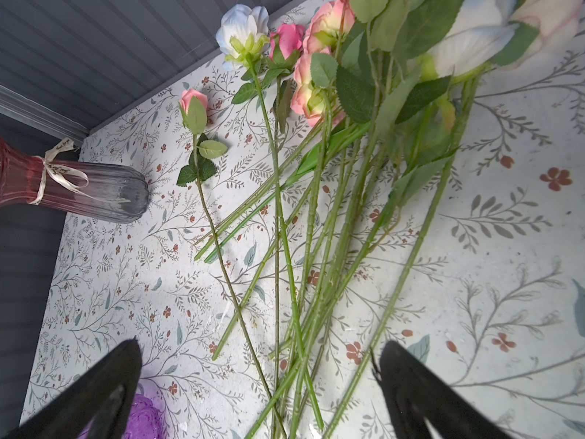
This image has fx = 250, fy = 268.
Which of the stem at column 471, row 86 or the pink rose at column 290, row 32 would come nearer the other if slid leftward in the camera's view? the stem
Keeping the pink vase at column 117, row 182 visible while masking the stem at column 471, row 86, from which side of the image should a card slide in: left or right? right
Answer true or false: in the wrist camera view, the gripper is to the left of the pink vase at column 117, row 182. false
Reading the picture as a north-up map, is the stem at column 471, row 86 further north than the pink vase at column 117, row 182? yes
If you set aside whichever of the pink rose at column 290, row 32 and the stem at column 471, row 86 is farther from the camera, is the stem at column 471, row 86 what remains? yes
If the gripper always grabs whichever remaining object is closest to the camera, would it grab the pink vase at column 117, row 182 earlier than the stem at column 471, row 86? no
